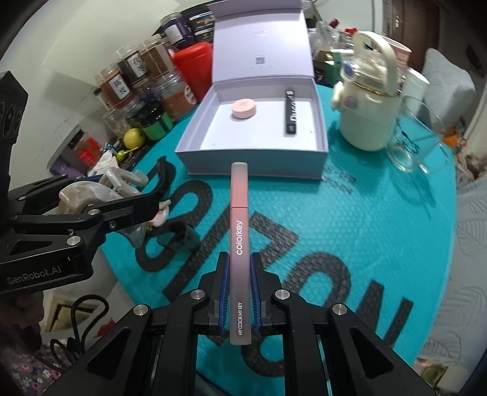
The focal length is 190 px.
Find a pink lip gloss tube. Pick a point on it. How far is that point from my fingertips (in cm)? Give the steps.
Where the fingertips would meet: pixel (241, 259), depth ≈ 12.9 cm
Pink lip gloss tube: pixel (239, 231), depth ≈ 12.3 cm
Ahead = object depth − fingertip depth = 12.3 − 12.9 = -0.6 cm
Right of the fingertips ≈ -0.1 cm
Down from the fingertips ≈ -2.1 cm
Total distance = √(ahead² + right² + down²) = √((-0.6)² + (-0.1)² + (-2.1)²) = 2.2 cm
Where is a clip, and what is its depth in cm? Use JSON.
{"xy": [88, 192], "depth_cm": 8.2}
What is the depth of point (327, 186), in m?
0.25
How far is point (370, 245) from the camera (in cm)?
19.9
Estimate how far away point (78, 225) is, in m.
0.07
